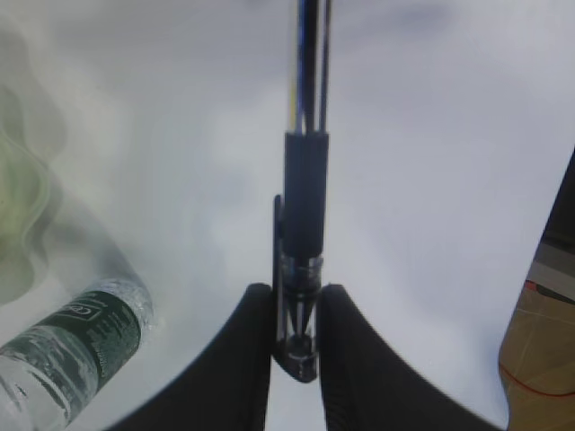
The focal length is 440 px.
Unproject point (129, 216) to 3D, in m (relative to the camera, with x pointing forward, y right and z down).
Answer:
(0.337, -0.120, 0.012)

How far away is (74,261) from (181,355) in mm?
113

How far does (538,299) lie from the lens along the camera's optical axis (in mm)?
964

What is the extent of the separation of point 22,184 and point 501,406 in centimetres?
39.4

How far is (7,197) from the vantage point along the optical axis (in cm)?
34.6

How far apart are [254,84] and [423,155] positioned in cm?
12.3

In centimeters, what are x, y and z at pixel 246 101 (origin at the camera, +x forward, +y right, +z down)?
(30.4, -2.8, -6.8)

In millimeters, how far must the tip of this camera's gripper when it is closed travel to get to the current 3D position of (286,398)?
262

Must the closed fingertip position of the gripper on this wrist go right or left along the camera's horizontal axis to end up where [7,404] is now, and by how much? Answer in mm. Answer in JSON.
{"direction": "left", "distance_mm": 143}

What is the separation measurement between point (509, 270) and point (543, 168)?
0.07 meters

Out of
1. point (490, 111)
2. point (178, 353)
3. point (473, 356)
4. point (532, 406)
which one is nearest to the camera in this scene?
point (490, 111)

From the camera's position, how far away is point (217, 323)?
34.6 cm

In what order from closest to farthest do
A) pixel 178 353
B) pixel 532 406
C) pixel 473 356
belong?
pixel 473 356
pixel 178 353
pixel 532 406

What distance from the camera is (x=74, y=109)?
32.5 centimetres

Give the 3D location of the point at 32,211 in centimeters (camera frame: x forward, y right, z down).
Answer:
(34.3, -19.6, 0.8)

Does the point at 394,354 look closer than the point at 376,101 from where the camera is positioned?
Yes

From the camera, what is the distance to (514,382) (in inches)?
41.37

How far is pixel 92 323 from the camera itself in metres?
0.29

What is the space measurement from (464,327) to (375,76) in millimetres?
186

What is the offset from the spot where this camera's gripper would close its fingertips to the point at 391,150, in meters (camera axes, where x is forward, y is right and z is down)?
(0.176, 0.067, -0.066)

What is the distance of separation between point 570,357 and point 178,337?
3.333ft

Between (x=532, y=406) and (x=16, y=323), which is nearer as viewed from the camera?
(x=16, y=323)

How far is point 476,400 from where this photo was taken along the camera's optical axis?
1.074 ft

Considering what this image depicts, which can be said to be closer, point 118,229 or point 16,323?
point 118,229

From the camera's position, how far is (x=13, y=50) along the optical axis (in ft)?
1.06

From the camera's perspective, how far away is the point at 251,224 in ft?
1.06

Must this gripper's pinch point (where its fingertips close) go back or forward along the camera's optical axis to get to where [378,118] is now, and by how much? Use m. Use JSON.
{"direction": "forward", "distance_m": 0.173}
